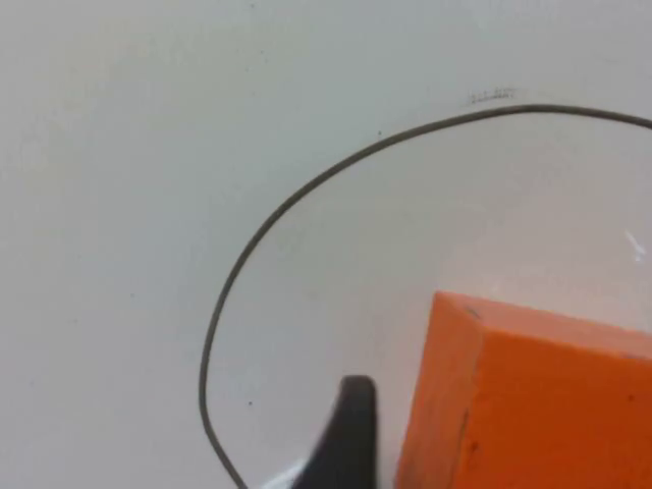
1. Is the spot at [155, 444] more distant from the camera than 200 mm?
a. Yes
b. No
b. No
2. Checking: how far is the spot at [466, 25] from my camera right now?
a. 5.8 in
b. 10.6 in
a. 5.8 in
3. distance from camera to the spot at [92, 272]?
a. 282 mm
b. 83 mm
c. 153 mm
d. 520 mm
c. 153 mm
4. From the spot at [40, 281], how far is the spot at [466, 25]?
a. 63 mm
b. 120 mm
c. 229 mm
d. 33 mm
b. 120 mm
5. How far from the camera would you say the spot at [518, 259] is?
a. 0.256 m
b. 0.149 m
b. 0.149 m
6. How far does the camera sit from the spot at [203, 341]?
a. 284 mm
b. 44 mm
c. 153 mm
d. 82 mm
c. 153 mm
